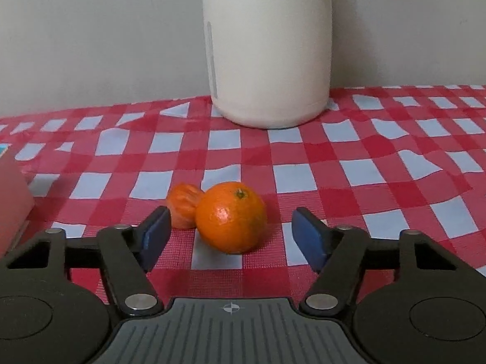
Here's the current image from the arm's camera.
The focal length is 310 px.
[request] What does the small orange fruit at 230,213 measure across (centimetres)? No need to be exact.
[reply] ~4 cm
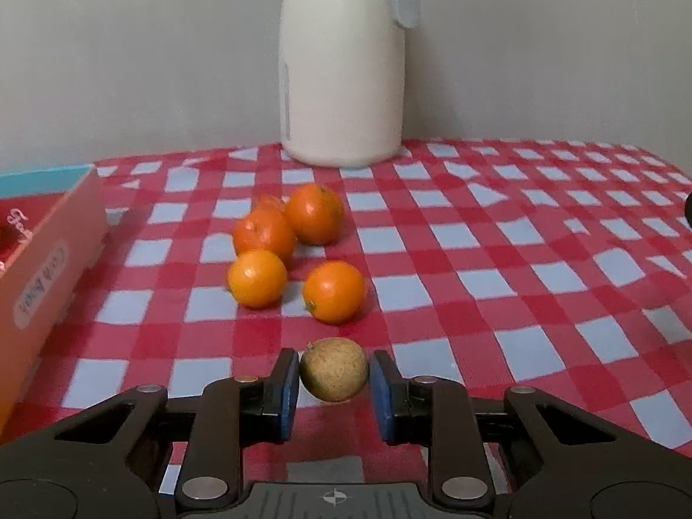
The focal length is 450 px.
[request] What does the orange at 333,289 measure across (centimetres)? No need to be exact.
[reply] ~3 cm
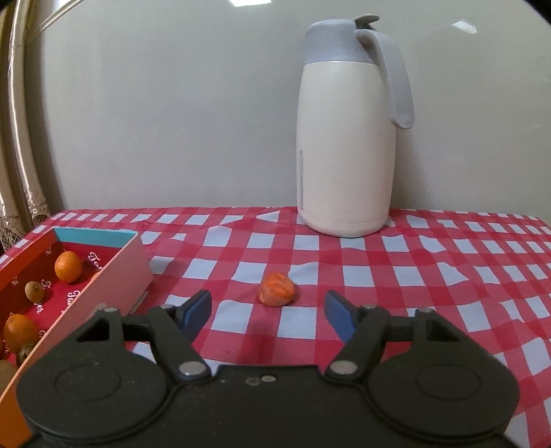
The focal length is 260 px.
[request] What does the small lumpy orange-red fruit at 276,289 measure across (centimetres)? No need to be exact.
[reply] ~3 cm
